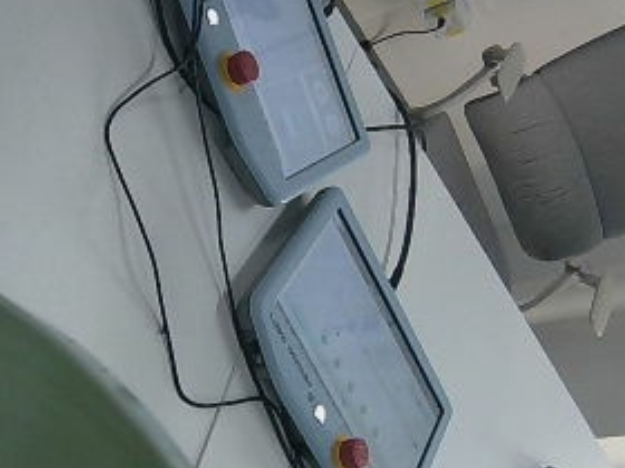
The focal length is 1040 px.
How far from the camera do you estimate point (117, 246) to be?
773 millimetres

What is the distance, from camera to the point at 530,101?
6.943ft

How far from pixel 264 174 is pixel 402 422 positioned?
0.298m

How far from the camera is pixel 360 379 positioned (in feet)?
3.194

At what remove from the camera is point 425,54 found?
8.671ft

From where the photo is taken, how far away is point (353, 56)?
1148 mm

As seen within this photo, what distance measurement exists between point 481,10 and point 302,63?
5.296 ft

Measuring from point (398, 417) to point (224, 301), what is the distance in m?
0.249

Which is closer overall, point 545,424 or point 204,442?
point 204,442

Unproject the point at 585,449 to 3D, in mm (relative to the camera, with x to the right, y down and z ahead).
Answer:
(394, 312, 1525)

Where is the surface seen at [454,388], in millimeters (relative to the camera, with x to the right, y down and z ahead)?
(162, 178, 1200)

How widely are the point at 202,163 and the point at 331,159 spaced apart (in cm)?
16.5

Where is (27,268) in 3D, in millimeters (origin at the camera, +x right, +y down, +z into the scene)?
(-193, 23, 693)

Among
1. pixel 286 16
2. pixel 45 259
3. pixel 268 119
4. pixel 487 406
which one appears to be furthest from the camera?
pixel 487 406

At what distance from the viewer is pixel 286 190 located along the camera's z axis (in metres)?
0.923

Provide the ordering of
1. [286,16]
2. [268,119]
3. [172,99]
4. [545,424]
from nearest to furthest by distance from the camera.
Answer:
[172,99]
[268,119]
[286,16]
[545,424]

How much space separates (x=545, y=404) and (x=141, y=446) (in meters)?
1.298

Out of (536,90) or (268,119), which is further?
(536,90)

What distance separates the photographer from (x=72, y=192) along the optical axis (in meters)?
0.745

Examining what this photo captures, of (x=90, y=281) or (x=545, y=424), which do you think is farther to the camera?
(x=545, y=424)

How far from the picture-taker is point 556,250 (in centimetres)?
223.3

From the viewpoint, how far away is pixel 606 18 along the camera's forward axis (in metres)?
2.460

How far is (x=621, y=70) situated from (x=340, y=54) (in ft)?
3.665
